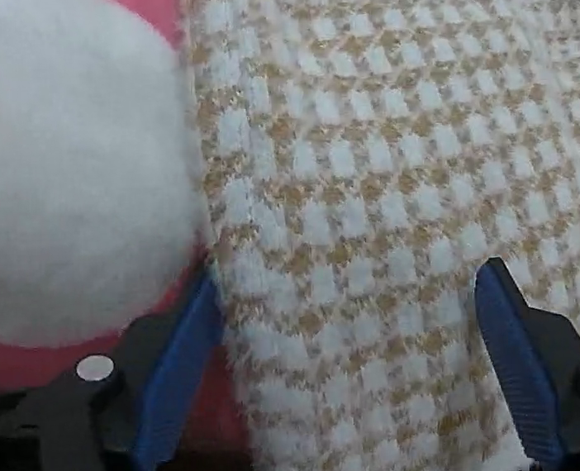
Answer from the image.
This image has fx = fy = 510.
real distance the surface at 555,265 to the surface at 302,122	0.082 m
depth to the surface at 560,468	0.063 m
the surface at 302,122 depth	0.115 m
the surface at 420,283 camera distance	0.122 m
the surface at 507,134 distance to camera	0.133 m
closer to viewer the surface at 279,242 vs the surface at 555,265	The surface at 279,242
